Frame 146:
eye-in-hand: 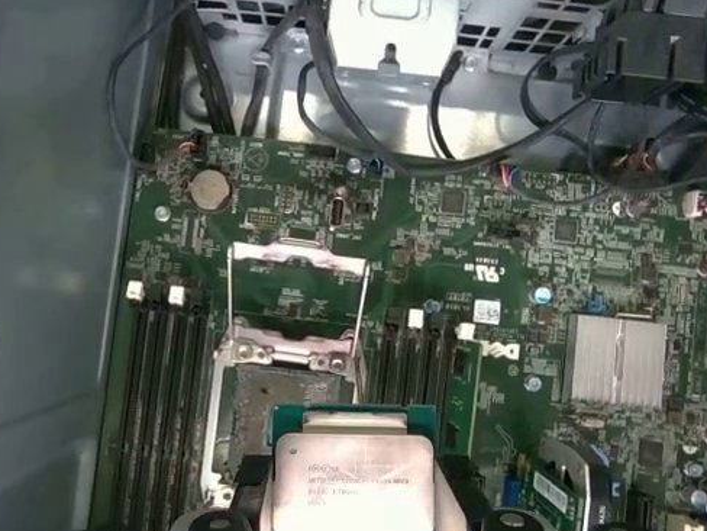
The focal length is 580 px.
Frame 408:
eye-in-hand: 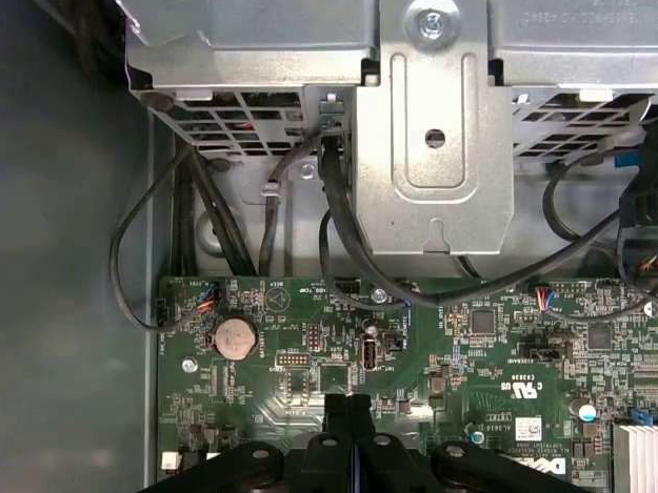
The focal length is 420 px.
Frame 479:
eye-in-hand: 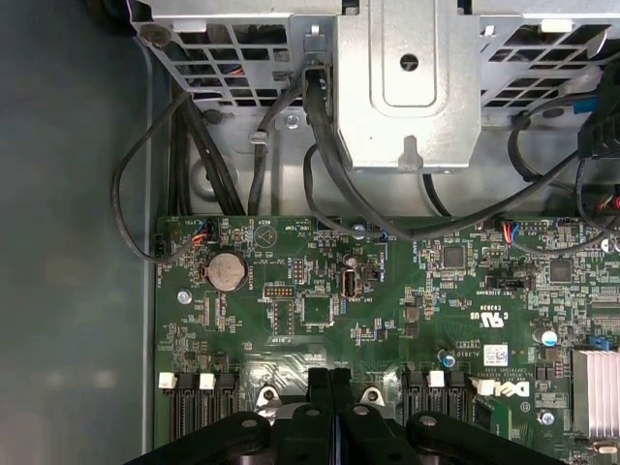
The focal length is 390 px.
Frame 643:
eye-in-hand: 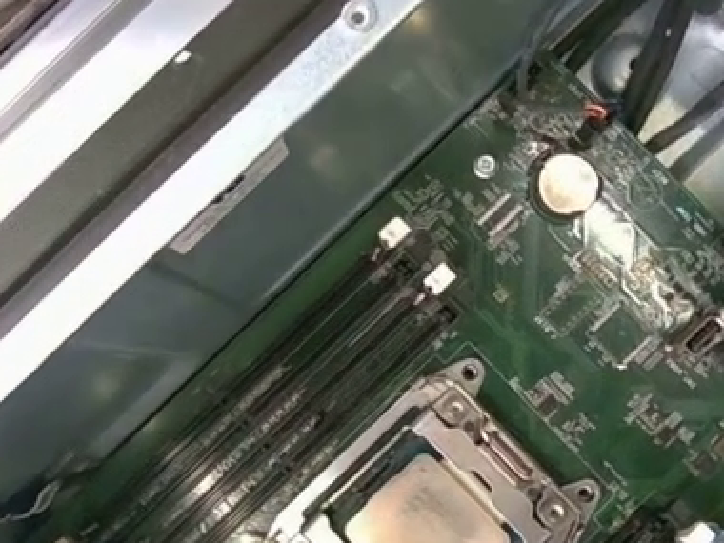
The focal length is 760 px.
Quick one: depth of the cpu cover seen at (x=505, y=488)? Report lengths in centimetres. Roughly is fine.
Depth: 24 centimeters.
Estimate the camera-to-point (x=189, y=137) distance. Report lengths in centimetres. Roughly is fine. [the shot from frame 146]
Depth: 27 centimeters.
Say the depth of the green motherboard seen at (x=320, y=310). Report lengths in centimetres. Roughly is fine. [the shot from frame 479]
It's about 21 centimeters away.
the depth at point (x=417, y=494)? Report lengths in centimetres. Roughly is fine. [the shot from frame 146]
Depth: 15 centimeters.
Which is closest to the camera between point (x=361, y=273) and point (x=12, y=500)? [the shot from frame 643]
Should be point (x=12, y=500).
